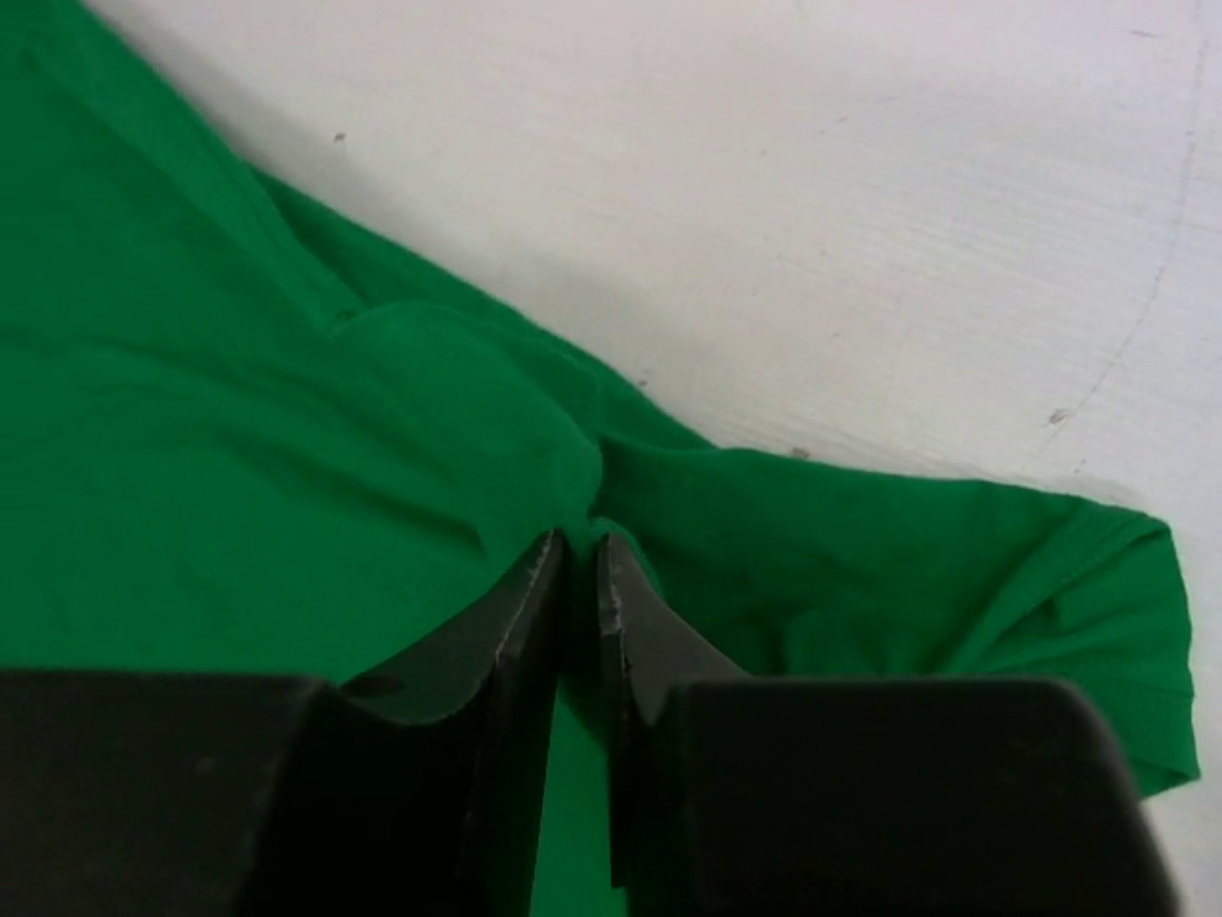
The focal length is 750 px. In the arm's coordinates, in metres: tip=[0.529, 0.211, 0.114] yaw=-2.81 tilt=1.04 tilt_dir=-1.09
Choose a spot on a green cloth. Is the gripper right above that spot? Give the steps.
Green cloth: pixel (281, 440)
Going straight down, the gripper lands at: (589, 553)
Gap right in the picture ≈ -0.134 m
Gap up in the picture ≈ 0.041 m
Picture right, in the arm's axes = (cos(yaw), sin(yaw)) = (cos(-2.81), sin(-2.81)) = (-0.946, -0.326)
Picture up, in the arm's axes = (-sin(yaw), cos(yaw)) = (0.326, -0.946)
Move = gap right * picture right + gap up * picture up = -0.134 * (-0.946, -0.326) + 0.041 * (0.326, -0.946) = (0.140, 0.005) m
Target = tip + move = (0.529, 0.211) + (0.140, 0.005) = (0.669, 0.216) m
Length of the move = sqrt(0.140^2 + 0.005^2) = 0.140 m
Lined up (within 0.02 m)? 0.140 >= 0.02, so no
